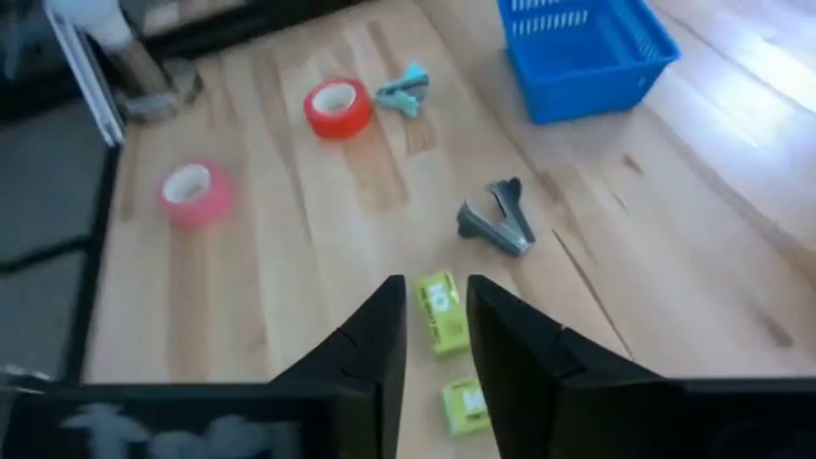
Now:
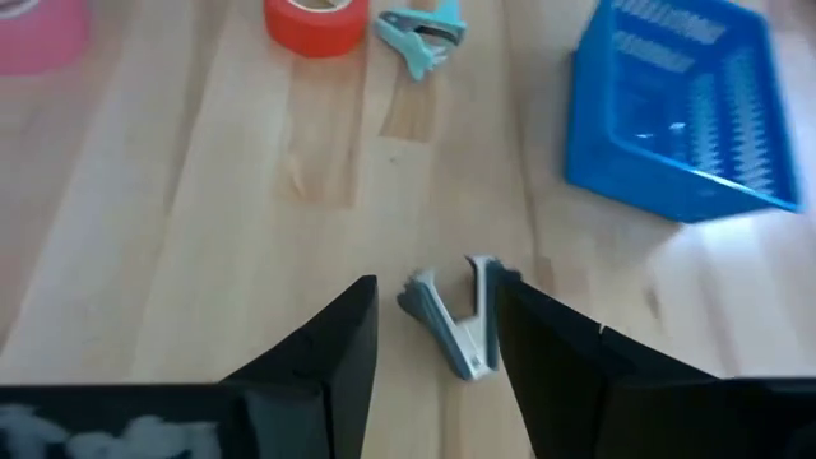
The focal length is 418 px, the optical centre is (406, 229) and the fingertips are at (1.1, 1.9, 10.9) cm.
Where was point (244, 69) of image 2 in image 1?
[316, 163]
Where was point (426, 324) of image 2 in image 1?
[481, 235]
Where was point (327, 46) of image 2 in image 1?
[354, 126]
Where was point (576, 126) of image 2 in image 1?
[524, 88]
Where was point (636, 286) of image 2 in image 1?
[614, 158]
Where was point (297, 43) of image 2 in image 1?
[337, 133]
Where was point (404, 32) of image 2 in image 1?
[394, 95]
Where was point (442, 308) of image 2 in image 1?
[485, 220]
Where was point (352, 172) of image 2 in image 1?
[401, 183]
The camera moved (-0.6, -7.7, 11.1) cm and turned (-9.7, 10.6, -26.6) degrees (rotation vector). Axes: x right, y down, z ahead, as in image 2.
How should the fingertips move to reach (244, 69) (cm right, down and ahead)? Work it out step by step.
Same point in image 1: (316, 163)
Lens distortion: small
Corrected for the turn = (316, 163) rotated by (9.7, -10.6, 26.6) degrees = (288, 28)
Parallax in x = 288 - 244 = 44 px
Pixels from centre = 288 - 406 = -118 px
Depth = (focal length × move right - pixels from centre × move ahead) / parallax = (418 × (-0.6) - (-118) × 11.1) / 44 = (-250.8 - (-1309.8)) / 44 = 1059 / 44 = 24.1 cm
Right of the camera ≈ -9.5 cm
Down from the camera ≈ -9.3 cm
Offset = (right, down, depth) - fingertips = (-9.5, -9.3, 24.1) - (1.1, 1.9, 10.9) = (-10.6, -11.2, 13.2) cm
Between the fingers? no
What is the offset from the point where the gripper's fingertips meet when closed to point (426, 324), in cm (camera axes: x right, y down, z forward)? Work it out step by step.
Same point in image 1: (481, 235)
Lens distortion: small
Corrected for the turn = (481, 235) rotated by (9.7, -10.6, 26.6) degrees = (411, 182)
Parallax in y = 182 - 324 = -142 px
Pixels from centre = 182 - 229 = -47 px
Depth = (focal length × move down - pixels from centre × move ahead) / parallax = (418 × (-7.7) - (-47) × 11.1) / (-142) = (-3218.6 - (-521.7)) / (-142) = -2696.9 / (-142) = 19.0 cm
Right of the camera = (x - centre x) × depth / focal length = (426 - 406) × 19.0 / 418 = 0.9 cm
Down from the camera = (y - centre y) × depth / focal length = (324 - 229) × 19.0 / 418 = 4.3 cm
Offset = (right, down, depth) - fingertips = (0.9, 4.3, 19.0) - (1.1, 1.9, 10.9) = (-0.2, 2.4, 8.1) cm
Between the fingers? no
